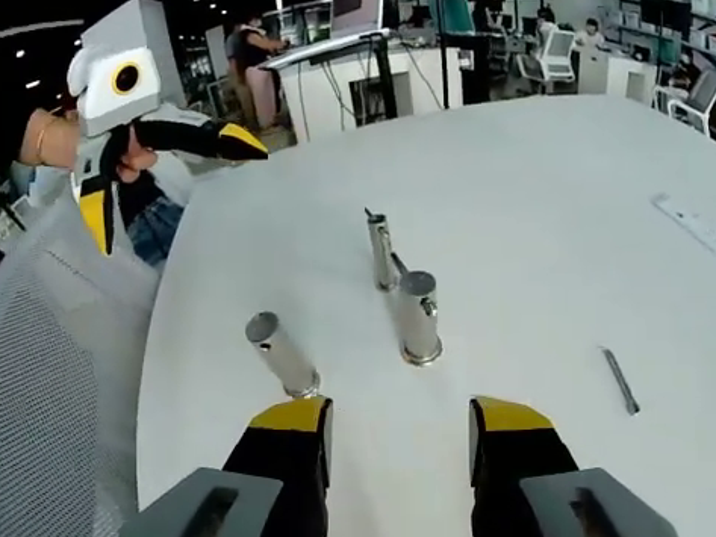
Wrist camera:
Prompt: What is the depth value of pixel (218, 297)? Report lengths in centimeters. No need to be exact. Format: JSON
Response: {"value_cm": 28}

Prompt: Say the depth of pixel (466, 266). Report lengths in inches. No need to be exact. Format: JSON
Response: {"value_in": 10}

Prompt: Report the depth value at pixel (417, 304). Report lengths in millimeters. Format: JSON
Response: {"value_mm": 159}

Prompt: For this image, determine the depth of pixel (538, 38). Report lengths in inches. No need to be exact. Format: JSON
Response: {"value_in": 88}

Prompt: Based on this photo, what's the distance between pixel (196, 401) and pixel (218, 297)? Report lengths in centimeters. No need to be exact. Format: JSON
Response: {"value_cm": 11}

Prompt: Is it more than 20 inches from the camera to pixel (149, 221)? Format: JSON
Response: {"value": true}

